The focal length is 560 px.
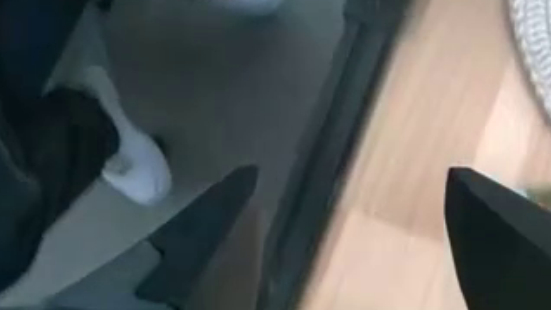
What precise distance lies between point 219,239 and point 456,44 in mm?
209

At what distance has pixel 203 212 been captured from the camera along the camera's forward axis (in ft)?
0.277

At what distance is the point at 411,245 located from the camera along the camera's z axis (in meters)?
0.253

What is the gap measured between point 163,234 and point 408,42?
20.7 centimetres

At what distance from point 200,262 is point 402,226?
0.649ft

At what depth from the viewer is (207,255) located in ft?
0.235

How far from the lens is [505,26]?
246 mm

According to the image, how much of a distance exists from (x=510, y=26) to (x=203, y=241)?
0.218 metres

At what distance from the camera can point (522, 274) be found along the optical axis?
0.247 ft

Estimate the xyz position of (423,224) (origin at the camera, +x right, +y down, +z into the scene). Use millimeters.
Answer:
(67, 31, 253)

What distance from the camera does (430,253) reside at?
0.251 m

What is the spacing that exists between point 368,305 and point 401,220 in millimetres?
40

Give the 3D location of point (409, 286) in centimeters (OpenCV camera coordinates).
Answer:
(6.0, 5.8, 25.1)

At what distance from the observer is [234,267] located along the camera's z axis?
0.085 metres

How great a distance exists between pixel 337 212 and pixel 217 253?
0.191 metres

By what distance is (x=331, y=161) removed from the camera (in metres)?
0.257

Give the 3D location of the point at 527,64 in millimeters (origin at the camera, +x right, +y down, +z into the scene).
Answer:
(112, -40, 240)

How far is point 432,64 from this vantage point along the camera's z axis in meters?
0.255
